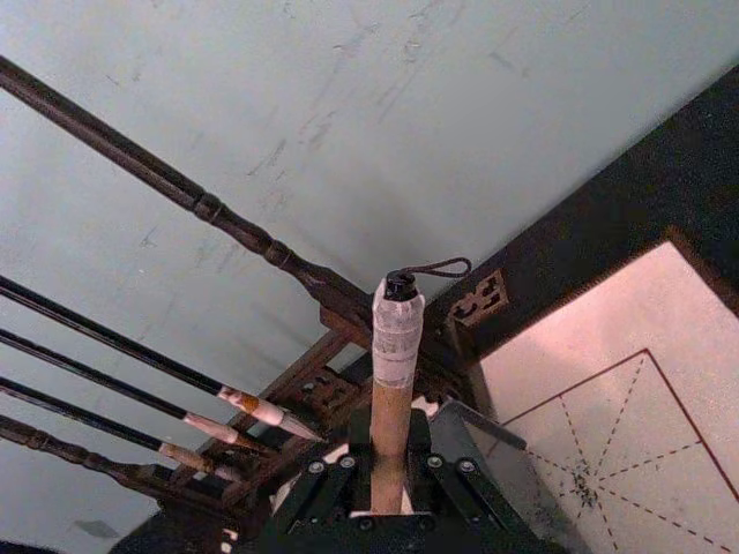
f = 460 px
the spot at pixel x=370, y=113 vs the brush at x=393, y=394 closest: the brush at x=393, y=394
depth reading for the spot at pixel x=545, y=229: 13 inches
depth of the spot at pixel x=92, y=358: 19 inches
est. distance the brush at x=393, y=394 to the spot at pixel x=370, y=113: 9 inches
3D distance between the spot at pixel x=545, y=229 and the spot at pixel x=379, y=419: 9 inches
